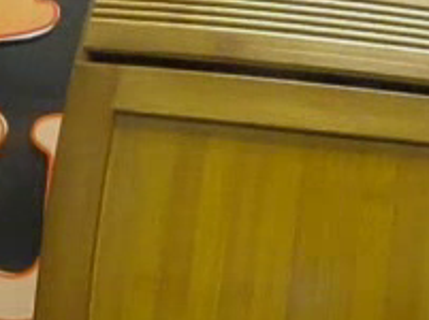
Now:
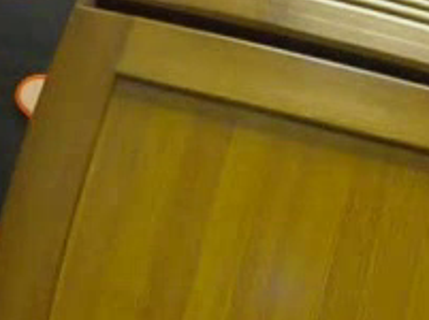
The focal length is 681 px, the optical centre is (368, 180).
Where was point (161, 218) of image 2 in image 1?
[165, 212]
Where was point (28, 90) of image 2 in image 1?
[43, 131]
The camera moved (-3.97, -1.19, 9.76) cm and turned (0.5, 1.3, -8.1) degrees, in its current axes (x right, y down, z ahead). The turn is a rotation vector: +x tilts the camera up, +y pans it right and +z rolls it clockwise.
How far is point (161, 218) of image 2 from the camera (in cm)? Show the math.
Same point in image 1: (165, 212)
Lens distortion: too large to triangulate
Estimated depth ≈ 29.2 cm
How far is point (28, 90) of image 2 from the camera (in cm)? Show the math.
Same point in image 1: (43, 131)
Lens distortion: too large to triangulate
Estimated depth ≈ 67.2 cm
